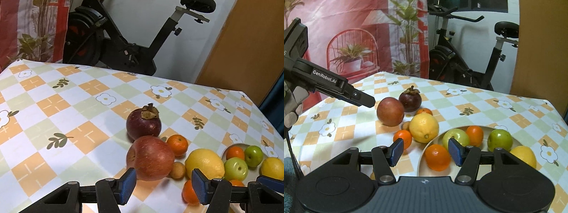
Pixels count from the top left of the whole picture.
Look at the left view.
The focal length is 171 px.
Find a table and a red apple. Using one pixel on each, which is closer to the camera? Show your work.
Table: pixel (53, 105), depth ~ 27.4 cm
Red apple: pixel (151, 158), depth ~ 20.2 cm
Depths: 20.2 < 27.4
Answer: red apple
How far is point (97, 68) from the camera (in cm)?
42.1
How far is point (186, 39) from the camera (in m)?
1.097
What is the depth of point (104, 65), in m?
1.108
